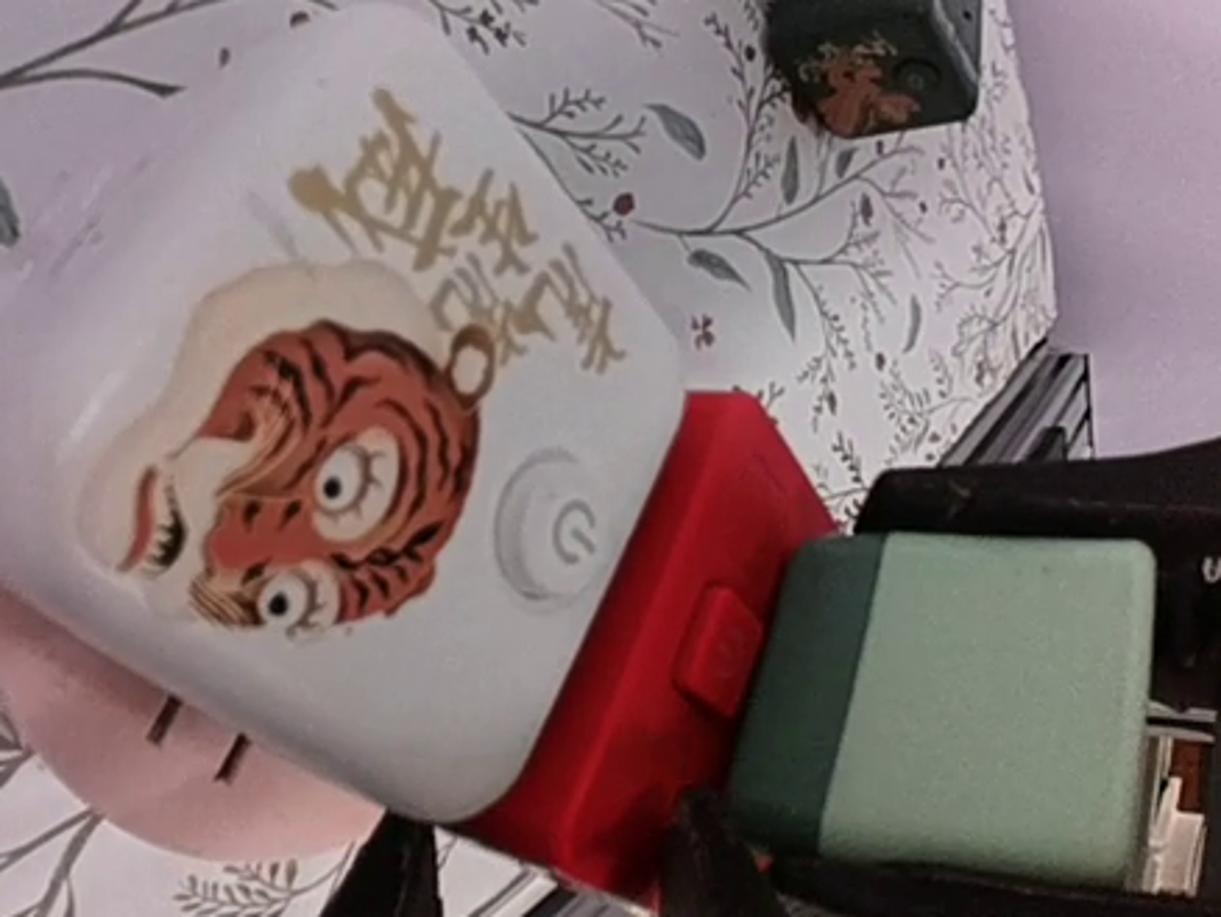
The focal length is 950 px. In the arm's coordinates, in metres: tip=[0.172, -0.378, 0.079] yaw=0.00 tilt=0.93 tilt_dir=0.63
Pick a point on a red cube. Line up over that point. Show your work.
Red cube: pixel (642, 664)
Where the gripper would land: (552, 835)
Gap right in the picture ~ 0.004 m
Gap up in the picture ~ 0.020 m
Picture right, in the arm's axes = (cos(yaw), sin(yaw)) = (cos(0.00), sin(0.00)) = (1.000, 0.000)
Picture up, in the arm's axes = (-sin(yaw), cos(yaw)) = (0.000, 1.000)
Move = gap right * picture right + gap up * picture up = 0.004 * (1.000, 0.000) + 0.020 * (0.000, 1.000) = (0.004, 0.020) m
Goal = tip + move = (0.172, -0.378) + (0.004, 0.020) = (0.176, -0.358) m
Distance to move = sqrt(0.004**2 + 0.020**2) = 0.02040 m
Lined up already (within 0.02 m)? 0.02040 >= 0.02, so no
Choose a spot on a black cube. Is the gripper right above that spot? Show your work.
Black cube: pixel (871, 18)
Where the gripper would land: (552, 835)
Gap right in the picture ~ 0.181 m
Gap up in the picture ~ 0.159 m
Picture right, in the arm's axes = (cos(yaw), sin(yaw)) = (cos(0.00), sin(0.00)) = (1.000, 0.000)
Picture up, in the arm's axes = (-sin(yaw), cos(yaw)) = (0.000, 1.000)
Move = gap right * picture right + gap up * picture up = 0.181 * (1.000, 0.000) + 0.159 * (0.000, 1.000) = (0.181, 0.159) m
Goal = tip + move = (0.172, -0.378) + (0.181, 0.159) = (0.353, -0.219) m
Distance to move = sqrt(0.181**2 + 0.159**2) = 0.241 m
Lined up (within 0.02 m)? 0.241 >= 0.02, so no
